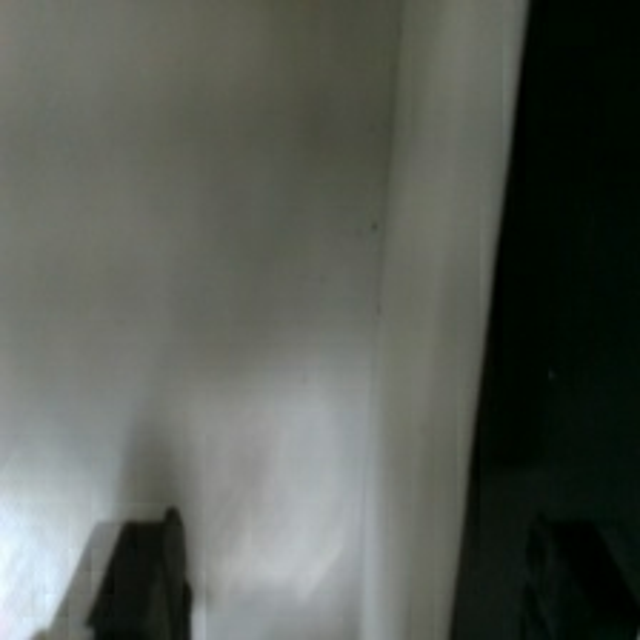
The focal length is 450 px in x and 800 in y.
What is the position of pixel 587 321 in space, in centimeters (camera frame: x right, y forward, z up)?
(4.5, 7.7, -0.1)

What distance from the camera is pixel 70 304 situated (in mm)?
71

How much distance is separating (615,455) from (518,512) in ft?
0.06

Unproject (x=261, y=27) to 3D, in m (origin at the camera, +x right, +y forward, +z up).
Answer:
(-0.009, 0.066, 0.024)

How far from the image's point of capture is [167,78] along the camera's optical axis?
0.07 metres

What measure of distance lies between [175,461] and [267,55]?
0.04 m

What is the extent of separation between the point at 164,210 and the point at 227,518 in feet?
0.11

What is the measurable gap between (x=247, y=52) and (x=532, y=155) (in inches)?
1.76

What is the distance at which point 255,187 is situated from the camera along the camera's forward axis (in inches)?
2.78

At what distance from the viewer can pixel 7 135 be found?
0.217 feet

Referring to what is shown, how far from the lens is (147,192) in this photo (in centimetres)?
6.9

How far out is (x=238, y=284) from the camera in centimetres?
7.4

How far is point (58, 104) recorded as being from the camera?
2.59 inches

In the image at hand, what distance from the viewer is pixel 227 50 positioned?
0.218ft

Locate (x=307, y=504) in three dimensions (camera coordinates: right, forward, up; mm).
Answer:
(-3, 82, -19)

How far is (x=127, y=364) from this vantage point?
0.07 metres

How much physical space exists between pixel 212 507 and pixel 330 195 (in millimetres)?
37
